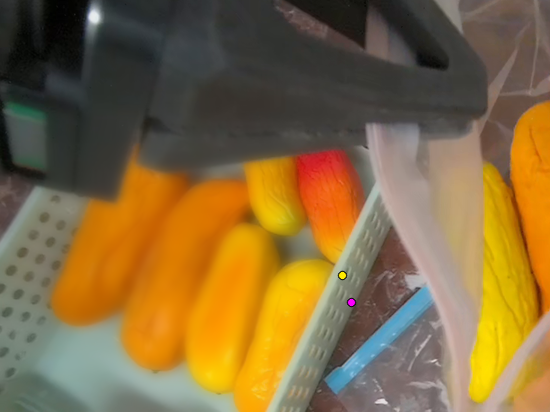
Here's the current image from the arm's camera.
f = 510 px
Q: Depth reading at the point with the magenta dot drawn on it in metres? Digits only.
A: 0.41
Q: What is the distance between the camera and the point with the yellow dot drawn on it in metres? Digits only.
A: 0.37
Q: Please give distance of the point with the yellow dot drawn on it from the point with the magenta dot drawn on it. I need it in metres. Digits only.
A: 0.05
